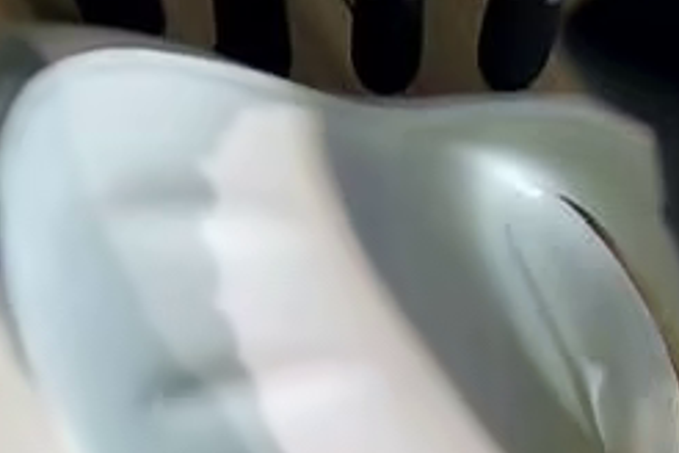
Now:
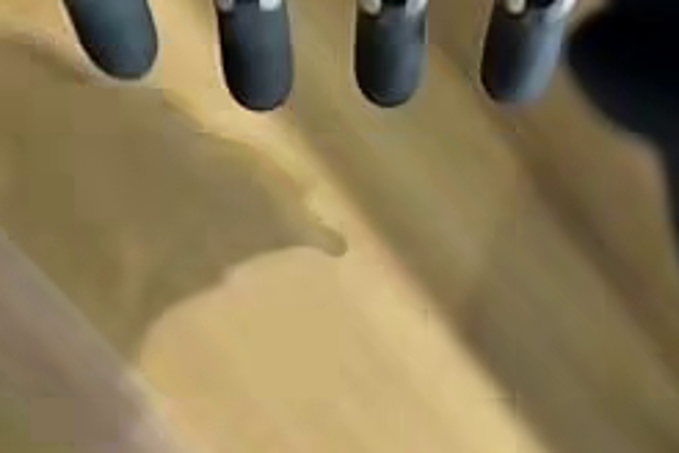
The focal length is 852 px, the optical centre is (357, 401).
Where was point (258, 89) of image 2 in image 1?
moved
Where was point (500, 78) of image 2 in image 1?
on the gripper
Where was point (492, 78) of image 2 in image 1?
on the gripper
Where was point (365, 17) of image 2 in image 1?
on the gripper
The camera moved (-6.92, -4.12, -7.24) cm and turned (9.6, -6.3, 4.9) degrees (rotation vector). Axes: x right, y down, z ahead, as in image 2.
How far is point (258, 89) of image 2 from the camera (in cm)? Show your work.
Same point in image 1: it moved, so can't triangulate
Depth ~ 15.2 cm
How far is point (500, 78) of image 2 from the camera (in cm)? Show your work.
Same point in image 1: it moves with the camera, so can't triangulate
Depth ~ 15.9 cm
